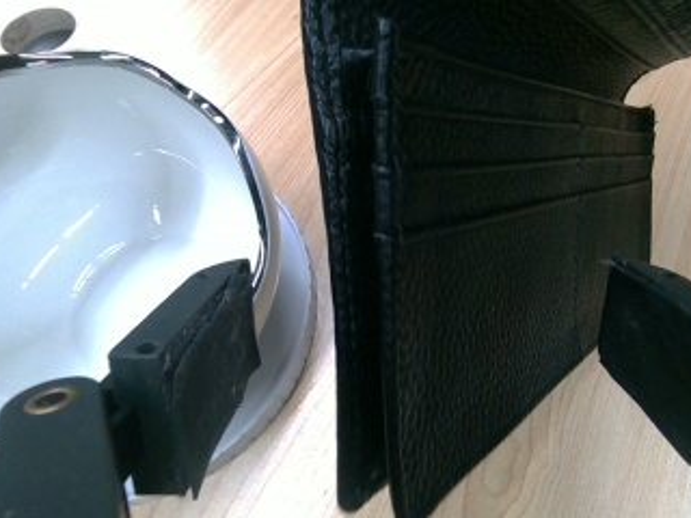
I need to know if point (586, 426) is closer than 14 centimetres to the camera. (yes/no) no
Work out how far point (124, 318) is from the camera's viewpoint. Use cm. 21.7 centimetres
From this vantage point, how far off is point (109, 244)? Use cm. 22.6 centimetres
